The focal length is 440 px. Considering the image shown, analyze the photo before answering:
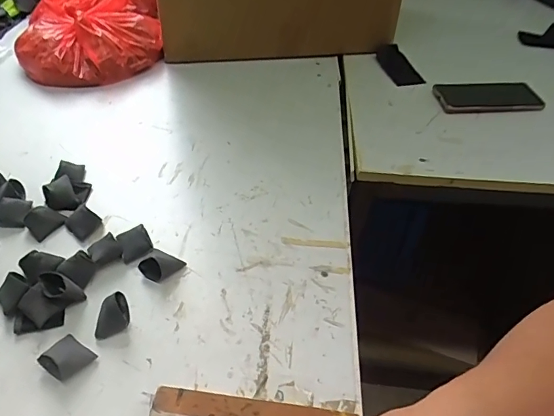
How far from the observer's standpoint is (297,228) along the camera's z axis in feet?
1.801

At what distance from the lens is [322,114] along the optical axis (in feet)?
2.538

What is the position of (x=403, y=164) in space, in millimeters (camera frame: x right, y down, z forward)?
(178, -62, 638)

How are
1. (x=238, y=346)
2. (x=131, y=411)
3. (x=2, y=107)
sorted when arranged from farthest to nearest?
(x=2, y=107), (x=238, y=346), (x=131, y=411)

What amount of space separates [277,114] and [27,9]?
700 mm

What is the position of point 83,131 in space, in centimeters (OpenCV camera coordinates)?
(-30.4, -12.0, 66.7)

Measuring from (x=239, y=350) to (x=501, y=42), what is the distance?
2.894 ft

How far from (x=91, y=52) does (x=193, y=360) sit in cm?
61.4

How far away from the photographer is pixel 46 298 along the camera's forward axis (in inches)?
16.88

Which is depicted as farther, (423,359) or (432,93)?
(423,359)

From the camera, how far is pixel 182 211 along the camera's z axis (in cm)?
56.0

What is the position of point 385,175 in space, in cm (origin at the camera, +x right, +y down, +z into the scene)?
(15.0, -4.5, 62.7)

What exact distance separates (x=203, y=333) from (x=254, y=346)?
0.176 ft

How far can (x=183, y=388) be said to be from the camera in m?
0.395

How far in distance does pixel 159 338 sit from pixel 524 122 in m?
0.641

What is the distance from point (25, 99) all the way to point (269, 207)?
1.618 ft

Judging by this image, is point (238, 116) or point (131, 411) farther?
point (238, 116)

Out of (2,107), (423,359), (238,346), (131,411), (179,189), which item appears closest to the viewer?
(131,411)

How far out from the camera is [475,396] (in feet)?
0.813

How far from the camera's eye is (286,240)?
1.758ft

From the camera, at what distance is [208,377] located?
40.7 centimetres

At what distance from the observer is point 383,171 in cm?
63.2
